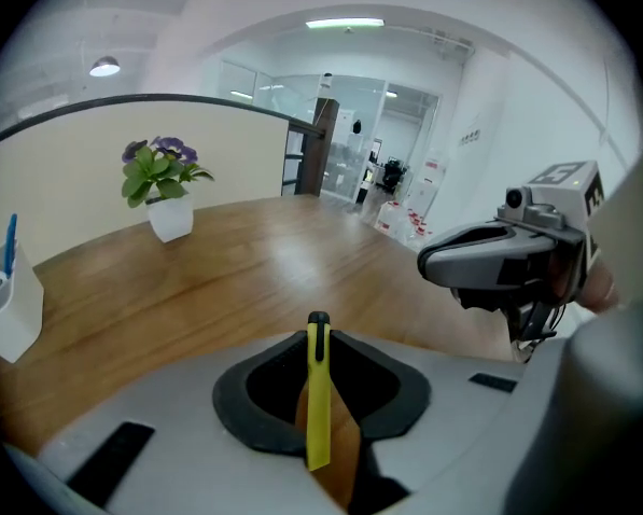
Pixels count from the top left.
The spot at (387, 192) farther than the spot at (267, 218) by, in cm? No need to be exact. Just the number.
366
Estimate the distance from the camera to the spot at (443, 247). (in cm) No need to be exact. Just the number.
11
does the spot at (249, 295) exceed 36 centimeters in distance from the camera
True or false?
false
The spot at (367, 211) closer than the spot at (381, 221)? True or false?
false
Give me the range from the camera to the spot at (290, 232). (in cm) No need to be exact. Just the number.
29
